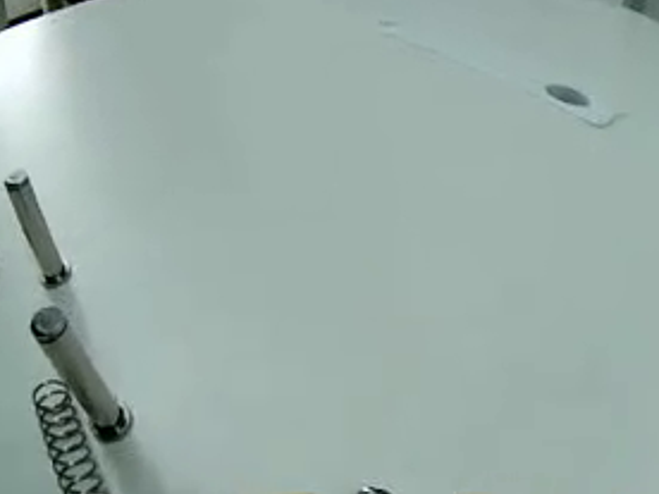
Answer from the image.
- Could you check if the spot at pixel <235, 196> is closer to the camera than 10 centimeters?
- No
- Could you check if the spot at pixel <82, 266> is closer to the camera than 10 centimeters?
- No
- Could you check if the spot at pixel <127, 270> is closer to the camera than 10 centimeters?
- No
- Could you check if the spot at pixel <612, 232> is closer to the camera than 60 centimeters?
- Yes
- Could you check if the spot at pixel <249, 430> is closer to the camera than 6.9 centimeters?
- No
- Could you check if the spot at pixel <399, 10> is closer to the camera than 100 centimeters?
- Yes
